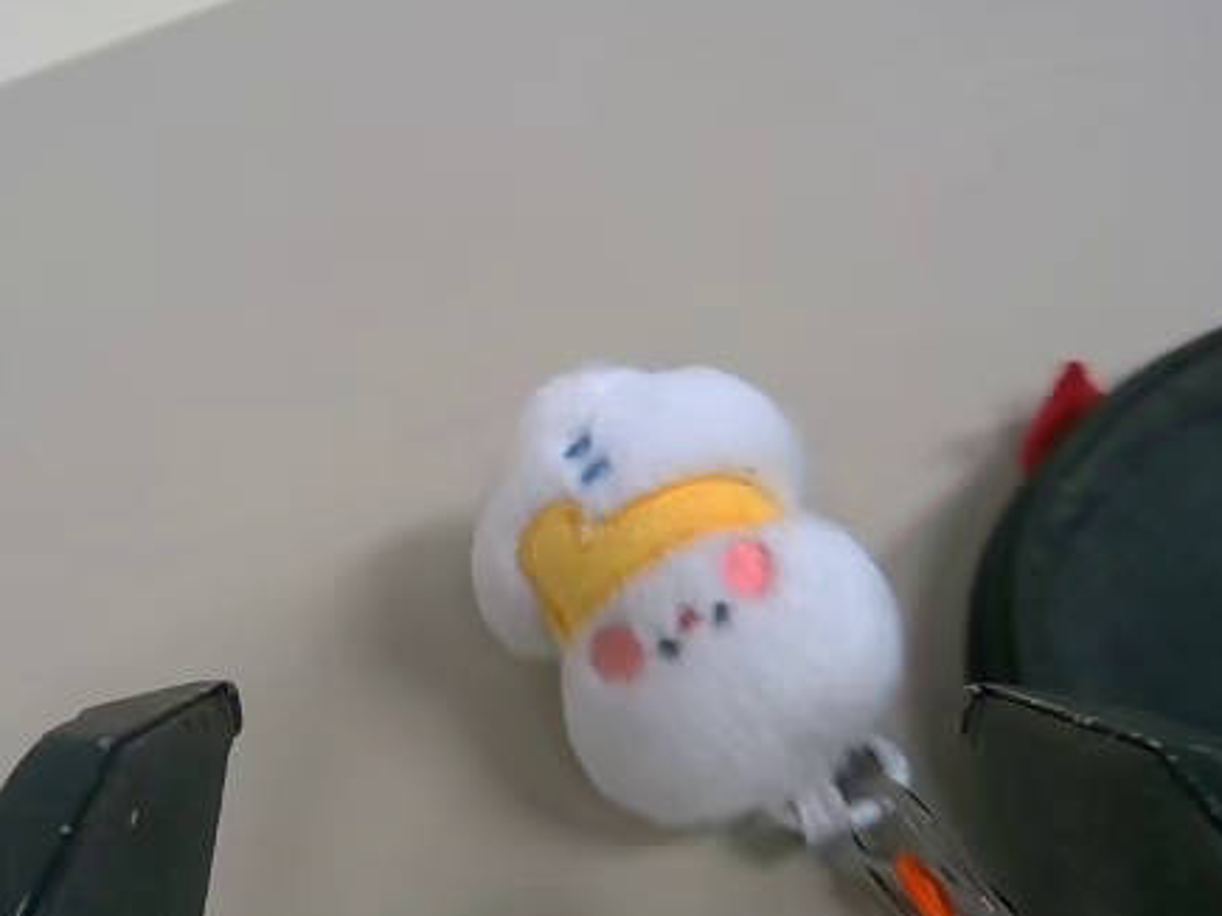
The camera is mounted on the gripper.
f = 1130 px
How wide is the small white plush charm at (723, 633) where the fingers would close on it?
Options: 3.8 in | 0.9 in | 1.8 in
1.8 in
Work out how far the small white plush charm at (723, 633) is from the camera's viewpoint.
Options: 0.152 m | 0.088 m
0.152 m
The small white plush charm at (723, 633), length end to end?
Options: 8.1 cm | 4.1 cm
8.1 cm
